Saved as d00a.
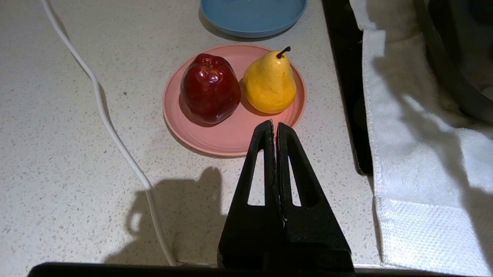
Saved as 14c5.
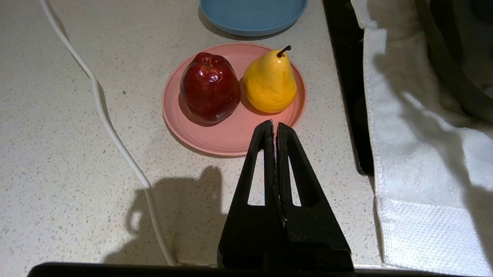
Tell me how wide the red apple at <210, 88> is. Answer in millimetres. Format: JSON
{"estimate_mm": 71}
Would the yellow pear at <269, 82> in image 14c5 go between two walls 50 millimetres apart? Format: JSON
{"estimate": false}
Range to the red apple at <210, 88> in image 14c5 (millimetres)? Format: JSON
{"estimate_mm": 280}
